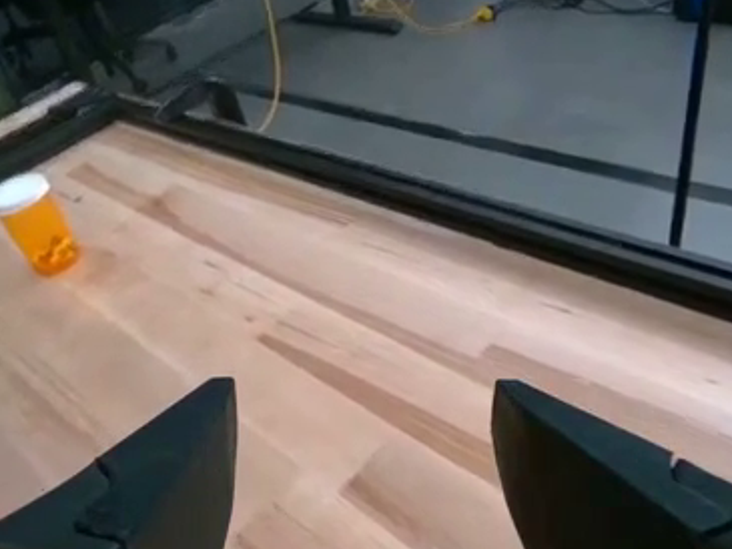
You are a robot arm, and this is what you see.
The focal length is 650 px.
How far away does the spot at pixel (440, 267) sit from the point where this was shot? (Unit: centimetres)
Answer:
40.4 cm.
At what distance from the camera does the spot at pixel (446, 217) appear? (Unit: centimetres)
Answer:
43.5 cm.
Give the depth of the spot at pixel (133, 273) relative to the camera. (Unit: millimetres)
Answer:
461 mm.
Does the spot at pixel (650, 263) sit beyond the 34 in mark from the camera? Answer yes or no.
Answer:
No.
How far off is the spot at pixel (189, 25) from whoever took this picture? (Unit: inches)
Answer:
137.0 in.
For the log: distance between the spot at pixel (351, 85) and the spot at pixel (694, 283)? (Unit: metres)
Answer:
2.668 m.
